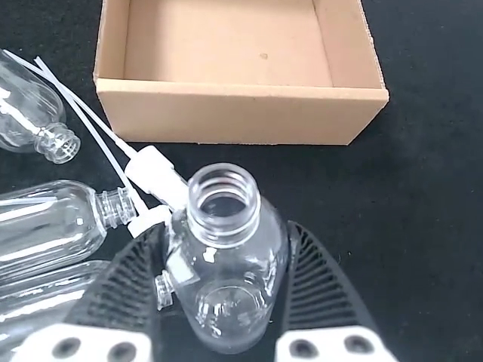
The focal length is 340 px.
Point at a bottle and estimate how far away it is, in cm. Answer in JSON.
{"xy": [32, 115], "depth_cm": 17.8}
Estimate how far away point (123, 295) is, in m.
0.094
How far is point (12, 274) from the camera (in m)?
0.153
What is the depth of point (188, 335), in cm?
16.6
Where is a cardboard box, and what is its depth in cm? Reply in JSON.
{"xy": [190, 71], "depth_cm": 22.7}
